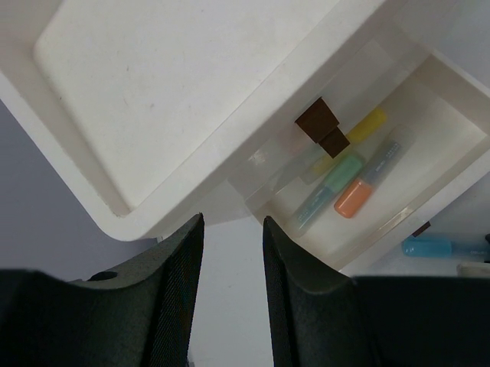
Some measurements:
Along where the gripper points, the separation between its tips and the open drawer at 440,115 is 19.0 cm.
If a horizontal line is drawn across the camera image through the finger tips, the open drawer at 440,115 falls above it.
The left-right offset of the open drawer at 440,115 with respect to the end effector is 22.1 cm to the right.
